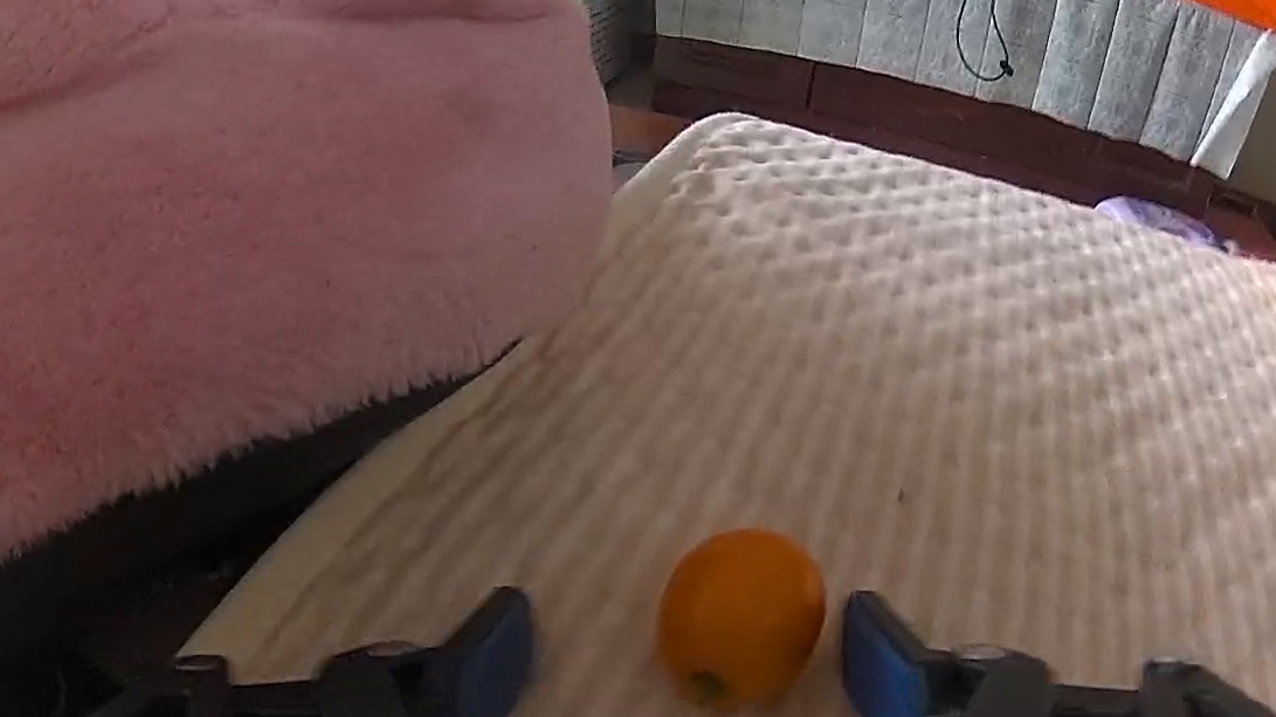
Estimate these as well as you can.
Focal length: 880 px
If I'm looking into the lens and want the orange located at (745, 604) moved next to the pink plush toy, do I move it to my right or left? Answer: right
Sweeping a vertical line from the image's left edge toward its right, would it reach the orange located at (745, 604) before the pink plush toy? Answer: no
